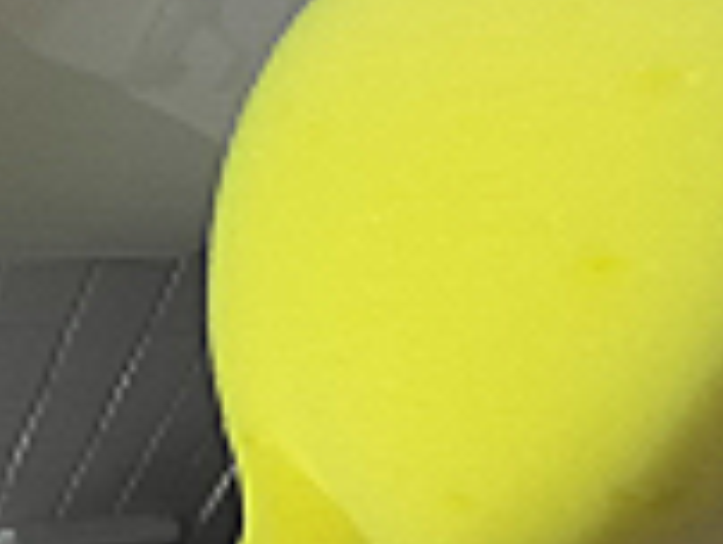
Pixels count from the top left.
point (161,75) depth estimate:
29.1 centimetres
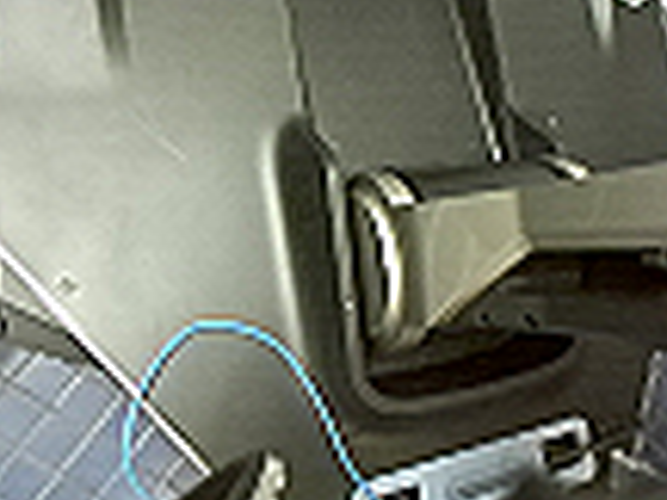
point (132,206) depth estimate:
37.0 centimetres
